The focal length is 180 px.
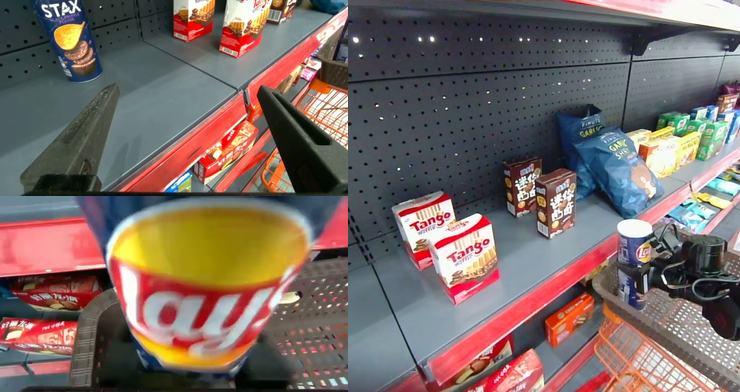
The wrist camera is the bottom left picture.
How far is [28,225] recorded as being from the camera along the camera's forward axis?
0.470 feet

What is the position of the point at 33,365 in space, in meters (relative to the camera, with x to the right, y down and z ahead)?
(-0.386, 0.194, 0.487)

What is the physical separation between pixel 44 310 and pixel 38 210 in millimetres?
529

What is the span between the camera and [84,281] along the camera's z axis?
494 mm

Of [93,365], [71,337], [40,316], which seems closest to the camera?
[93,365]

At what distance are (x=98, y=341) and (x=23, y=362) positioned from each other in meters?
0.511

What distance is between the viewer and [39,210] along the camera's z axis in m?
0.138

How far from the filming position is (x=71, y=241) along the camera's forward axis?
0.151m

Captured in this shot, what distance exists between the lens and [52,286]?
0.489 metres

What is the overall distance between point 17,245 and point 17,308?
550mm

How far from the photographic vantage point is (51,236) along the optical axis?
0.485 ft

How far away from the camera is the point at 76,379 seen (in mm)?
133

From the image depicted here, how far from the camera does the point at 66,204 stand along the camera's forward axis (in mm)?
136

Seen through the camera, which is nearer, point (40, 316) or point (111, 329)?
point (111, 329)

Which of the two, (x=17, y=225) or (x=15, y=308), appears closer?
(x=17, y=225)

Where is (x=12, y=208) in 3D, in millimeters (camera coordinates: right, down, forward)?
(-124, -66, 137)

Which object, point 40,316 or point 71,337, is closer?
point 71,337

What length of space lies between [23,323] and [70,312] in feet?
0.429

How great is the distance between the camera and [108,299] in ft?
0.553

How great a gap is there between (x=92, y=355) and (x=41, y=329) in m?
0.367

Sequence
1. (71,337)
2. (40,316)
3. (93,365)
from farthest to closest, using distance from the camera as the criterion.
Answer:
1. (40,316)
2. (71,337)
3. (93,365)

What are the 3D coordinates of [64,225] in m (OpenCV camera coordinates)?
(-0.089, -0.056, 0.144)

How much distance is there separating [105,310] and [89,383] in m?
0.060
